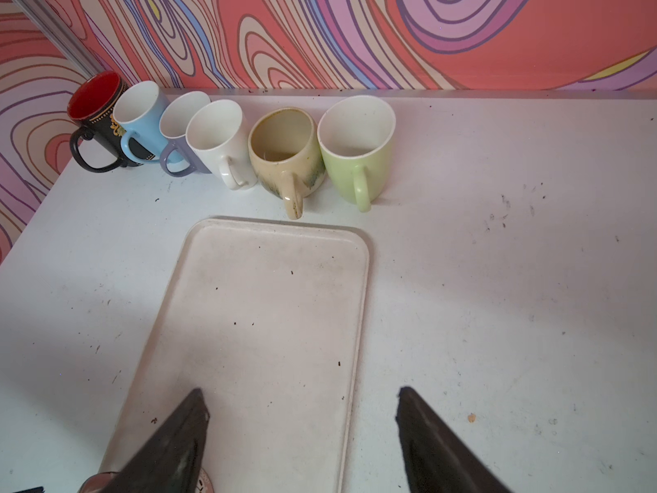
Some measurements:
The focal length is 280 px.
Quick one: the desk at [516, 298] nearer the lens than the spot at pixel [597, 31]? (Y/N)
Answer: Y
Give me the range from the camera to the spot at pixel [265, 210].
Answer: 40.2 cm
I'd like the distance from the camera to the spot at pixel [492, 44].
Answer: 39.1 cm
